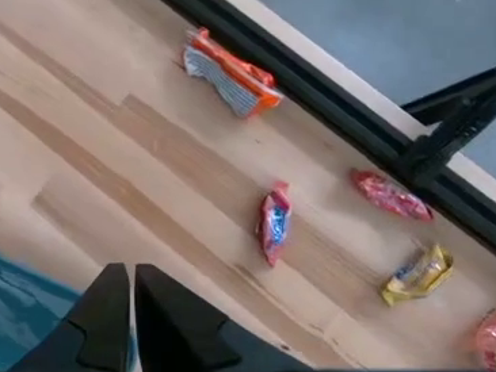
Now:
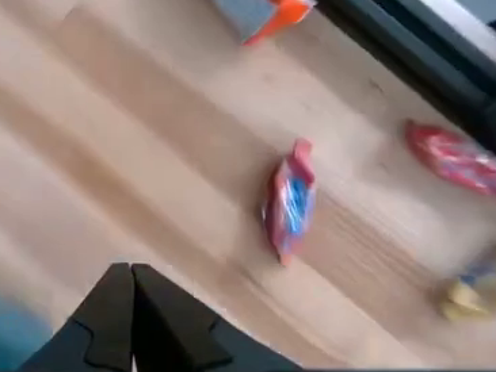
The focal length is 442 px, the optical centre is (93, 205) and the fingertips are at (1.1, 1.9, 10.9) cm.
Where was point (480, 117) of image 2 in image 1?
[397, 166]
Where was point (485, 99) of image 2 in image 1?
[397, 155]
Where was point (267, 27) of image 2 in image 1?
[255, 110]
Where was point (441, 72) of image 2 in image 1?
[369, 138]
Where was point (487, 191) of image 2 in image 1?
[405, 215]
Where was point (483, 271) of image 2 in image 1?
[407, 269]
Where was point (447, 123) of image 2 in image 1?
[378, 170]
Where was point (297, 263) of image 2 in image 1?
[281, 264]
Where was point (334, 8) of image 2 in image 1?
[298, 98]
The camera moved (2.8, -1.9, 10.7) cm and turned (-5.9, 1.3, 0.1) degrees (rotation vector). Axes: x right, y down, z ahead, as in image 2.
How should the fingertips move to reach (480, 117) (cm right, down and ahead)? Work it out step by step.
In image 1: (397, 166)
Lens distortion: small
With the camera's turn undone = (397, 166) rotated by (5.9, -1.3, -0.1) degrees = (387, 120)
Disparity in x = 387 - 480 = -93 px
Pixels from centre = 387 - 93 = 294 px
Depth = (focal length × move right - pixels from centre × move ahead) / disparity = (442 × 2.8 - 294 × 10.7) / (-93) = (1237.6 - 3145.8) / (-93) = -1908.2 / (-93) = 20.5 cm
Right of the camera ≈ 18.2 cm
Down from the camera ≈ -4.2 cm
From the fingertips = (right, down, depth) - fingertips = (18.2, -4.2, 20.5) - (1.1, 1.9, 10.9) = (17.1, -6.1, 9.6) cm
Would the fingertips close on that exact spot? no
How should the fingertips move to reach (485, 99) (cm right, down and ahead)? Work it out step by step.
In image 1: (397, 155)
Lens distortion: small
With the camera's turn undone = (397, 155) rotated by (5.9, -1.3, -0.1) degrees = (387, 109)
Disparity in x = 387 - 485 = -98 px
Pixels from centre = 387 - 93 = 294 px
Depth = (focal length × move right - pixels from centre × move ahead) / disparity = (442 × 2.8 - 294 × 10.7) / (-98) = (1237.6 - 3145.8) / (-98) = -1908.2 / (-98) = 19.5 cm
Right of the camera ≈ 17.5 cm
Down from the camera ≈ -4.8 cm
From the fingertips = (right, down, depth) - fingertips = (17.5, -4.8, 19.5) - (1.1, 1.9, 10.9) = (16.4, -6.7, 8.6) cm
Would the fingertips close on that exact spot? no
